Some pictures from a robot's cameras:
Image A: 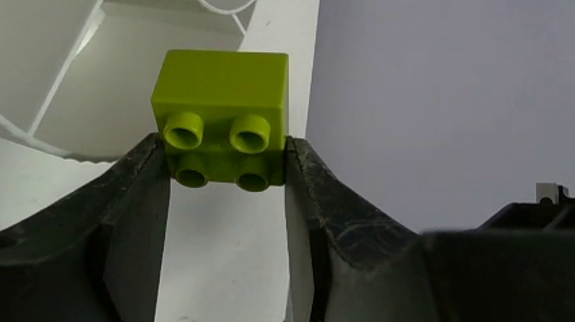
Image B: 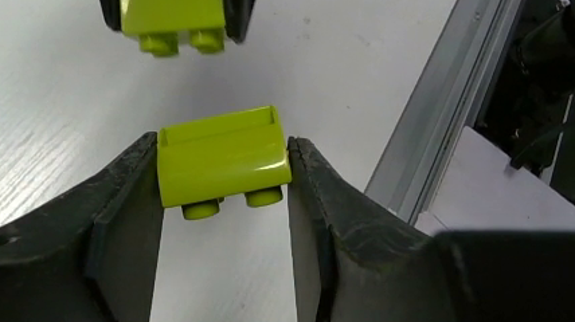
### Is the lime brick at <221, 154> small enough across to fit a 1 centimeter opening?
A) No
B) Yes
A)

